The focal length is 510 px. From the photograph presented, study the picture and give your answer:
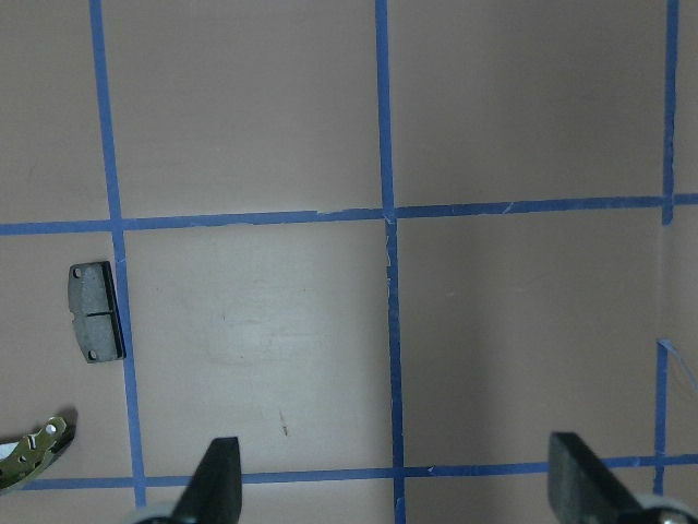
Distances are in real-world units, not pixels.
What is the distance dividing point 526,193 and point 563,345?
5.52 inches

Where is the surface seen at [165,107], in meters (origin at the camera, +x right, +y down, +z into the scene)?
(-0.160, -0.134, 0.434)

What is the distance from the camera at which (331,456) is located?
0.468 metres

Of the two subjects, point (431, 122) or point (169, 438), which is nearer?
point (431, 122)

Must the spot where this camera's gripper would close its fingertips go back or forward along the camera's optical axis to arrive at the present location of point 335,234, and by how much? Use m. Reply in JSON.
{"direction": "forward", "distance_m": 0.285}

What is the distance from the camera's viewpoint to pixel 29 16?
0.426 meters

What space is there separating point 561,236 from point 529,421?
171mm

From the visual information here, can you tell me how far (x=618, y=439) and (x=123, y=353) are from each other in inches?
17.97

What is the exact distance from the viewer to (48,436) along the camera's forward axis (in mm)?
447

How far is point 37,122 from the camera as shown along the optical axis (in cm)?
43.6

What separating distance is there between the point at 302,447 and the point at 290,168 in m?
0.253

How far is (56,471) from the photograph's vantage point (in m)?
0.470

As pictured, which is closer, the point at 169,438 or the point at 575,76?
the point at 575,76

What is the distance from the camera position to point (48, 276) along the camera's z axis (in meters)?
0.450

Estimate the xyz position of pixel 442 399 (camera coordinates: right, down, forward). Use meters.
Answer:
(0.082, 0.123, 0.461)

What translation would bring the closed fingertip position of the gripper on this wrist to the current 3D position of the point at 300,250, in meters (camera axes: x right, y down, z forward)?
(-0.058, -0.069, 0.287)

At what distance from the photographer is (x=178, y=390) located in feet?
1.514

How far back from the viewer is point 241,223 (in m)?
0.445

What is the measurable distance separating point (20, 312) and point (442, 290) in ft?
1.244

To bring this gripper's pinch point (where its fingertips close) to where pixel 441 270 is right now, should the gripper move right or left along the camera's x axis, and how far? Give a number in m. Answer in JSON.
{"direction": "right", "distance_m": 0.067}

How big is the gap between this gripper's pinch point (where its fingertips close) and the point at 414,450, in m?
0.330

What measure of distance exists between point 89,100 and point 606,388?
1.713 feet

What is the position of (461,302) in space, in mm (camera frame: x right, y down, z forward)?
(98, 35, 451)

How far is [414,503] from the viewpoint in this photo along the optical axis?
0.472 meters
